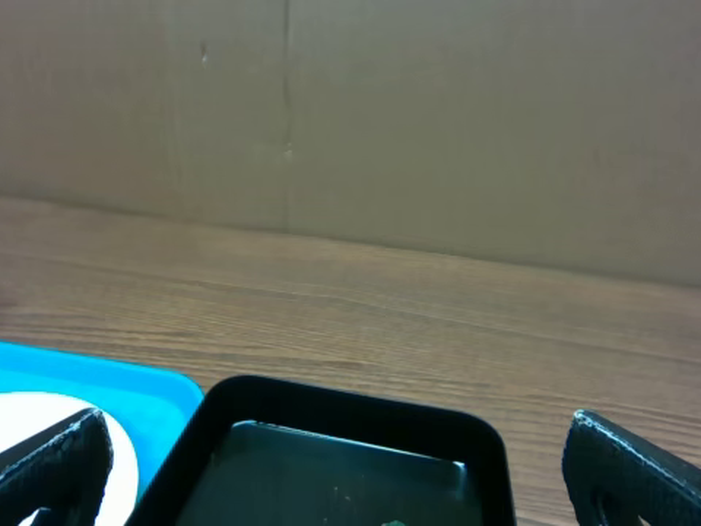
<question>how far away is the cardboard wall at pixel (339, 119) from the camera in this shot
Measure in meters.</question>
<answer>0.568 m</answer>
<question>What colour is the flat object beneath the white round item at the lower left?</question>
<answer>Bright blue</answer>
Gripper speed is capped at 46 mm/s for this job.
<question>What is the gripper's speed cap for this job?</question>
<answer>46 mm/s</answer>
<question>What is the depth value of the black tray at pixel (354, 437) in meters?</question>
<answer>0.322 m</answer>
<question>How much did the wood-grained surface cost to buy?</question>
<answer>The photo can't show what the surface cost.</answer>
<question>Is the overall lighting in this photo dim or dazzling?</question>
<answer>Dim</answer>
